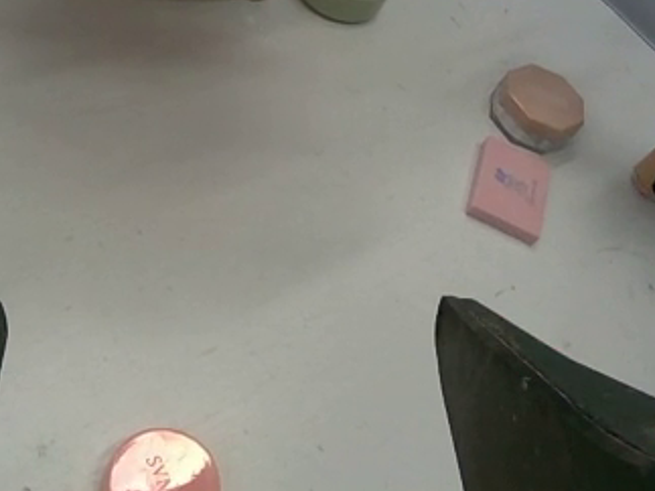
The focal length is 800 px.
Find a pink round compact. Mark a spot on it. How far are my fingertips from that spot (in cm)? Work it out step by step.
Where the fingertips would meet: pixel (215, 314), depth ≈ 14.9 cm
Pink round compact: pixel (159, 489), depth ≈ 37.3 cm
Forward = object depth - fingertip depth = 37.3 - 14.9 = 22.4 cm
Right of the fingertips ≈ -3.5 cm
Down from the fingertips ≈ 10.8 cm
Straight-line distance = sqrt(forward^2 + right^2 + down^2) = sqrt(22.4^2 + (-3.5)^2 + 10.8^2) = 25.1 cm
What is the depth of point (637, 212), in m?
0.60
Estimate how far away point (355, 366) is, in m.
0.46
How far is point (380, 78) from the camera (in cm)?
60.1
